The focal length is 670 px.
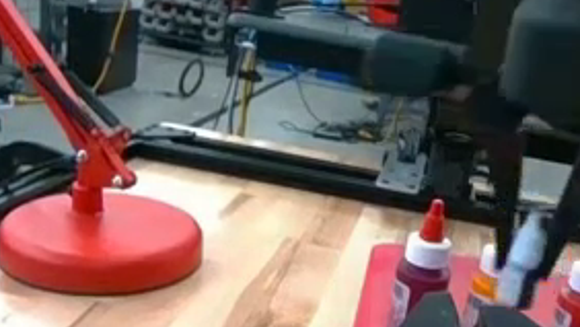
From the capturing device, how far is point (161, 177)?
747 millimetres

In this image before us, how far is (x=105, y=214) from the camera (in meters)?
0.57

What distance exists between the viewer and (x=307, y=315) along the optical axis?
485 mm

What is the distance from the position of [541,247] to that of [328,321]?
8.21 inches

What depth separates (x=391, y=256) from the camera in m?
0.57

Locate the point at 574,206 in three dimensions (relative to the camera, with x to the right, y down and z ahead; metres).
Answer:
(0.134, 0.020, 0.296)

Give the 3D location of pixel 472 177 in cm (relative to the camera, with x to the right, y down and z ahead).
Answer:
(20.8, 1.6, 74.0)

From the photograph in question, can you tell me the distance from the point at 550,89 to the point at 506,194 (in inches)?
3.37

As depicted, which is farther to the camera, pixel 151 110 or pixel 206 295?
pixel 151 110

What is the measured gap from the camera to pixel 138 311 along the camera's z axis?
18.63 inches

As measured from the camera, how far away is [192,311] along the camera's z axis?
0.48 meters

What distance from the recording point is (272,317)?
481 mm

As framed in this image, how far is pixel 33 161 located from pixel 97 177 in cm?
19.8

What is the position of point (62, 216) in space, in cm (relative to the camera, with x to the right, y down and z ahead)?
(-17.3, 4.3, 55.5)

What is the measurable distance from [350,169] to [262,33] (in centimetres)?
30.1

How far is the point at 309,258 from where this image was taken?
1.927ft

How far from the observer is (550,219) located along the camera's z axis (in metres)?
0.31

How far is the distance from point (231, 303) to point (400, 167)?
1.128 feet

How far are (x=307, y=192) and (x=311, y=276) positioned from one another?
21.6cm
